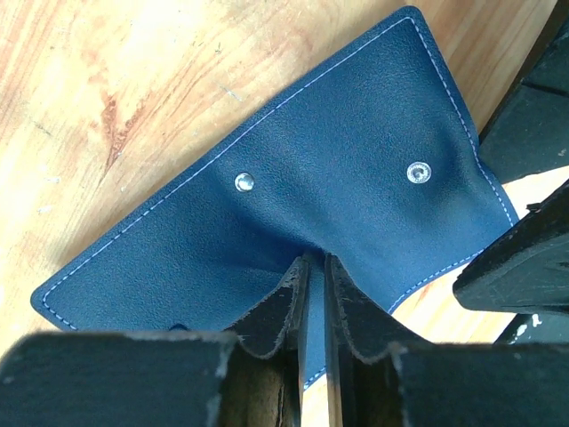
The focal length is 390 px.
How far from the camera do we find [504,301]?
0.11m

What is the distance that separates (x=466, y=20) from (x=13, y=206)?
0.17 m

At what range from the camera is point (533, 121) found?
12.4 cm

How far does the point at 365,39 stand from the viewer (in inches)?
5.15

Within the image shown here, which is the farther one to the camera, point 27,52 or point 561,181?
point 561,181

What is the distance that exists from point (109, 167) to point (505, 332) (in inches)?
8.01

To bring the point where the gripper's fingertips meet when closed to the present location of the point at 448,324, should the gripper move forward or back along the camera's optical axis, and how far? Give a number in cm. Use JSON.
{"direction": "forward", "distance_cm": 3.6}

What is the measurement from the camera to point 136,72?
5.00 inches

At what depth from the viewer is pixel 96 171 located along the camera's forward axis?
0.14 m

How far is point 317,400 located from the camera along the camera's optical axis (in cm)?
18.6

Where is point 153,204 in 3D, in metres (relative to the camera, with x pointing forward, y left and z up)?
(0.140, 0.046, 0.003)

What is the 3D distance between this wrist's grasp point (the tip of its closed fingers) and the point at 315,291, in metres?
0.01

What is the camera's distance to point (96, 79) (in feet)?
0.41

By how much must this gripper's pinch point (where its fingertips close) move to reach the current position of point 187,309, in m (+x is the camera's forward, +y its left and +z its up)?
(0.003, 0.050, -0.018)

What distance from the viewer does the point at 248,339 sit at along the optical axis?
7.3 centimetres

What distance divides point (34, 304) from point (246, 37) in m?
0.12

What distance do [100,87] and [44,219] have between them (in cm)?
4.9

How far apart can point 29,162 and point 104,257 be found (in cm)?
3.9

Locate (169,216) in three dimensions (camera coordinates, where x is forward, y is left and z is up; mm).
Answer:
(142, 41, -1)

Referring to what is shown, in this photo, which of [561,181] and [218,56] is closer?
[218,56]

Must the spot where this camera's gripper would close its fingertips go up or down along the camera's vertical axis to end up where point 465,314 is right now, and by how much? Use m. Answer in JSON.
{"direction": "down", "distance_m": 0.032}

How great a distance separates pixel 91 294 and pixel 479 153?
6.09 inches

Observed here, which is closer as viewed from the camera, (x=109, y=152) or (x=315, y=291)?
(x=109, y=152)

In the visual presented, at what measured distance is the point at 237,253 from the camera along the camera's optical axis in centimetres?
14.8

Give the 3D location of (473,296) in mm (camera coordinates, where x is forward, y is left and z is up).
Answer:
(113, -58, -26)
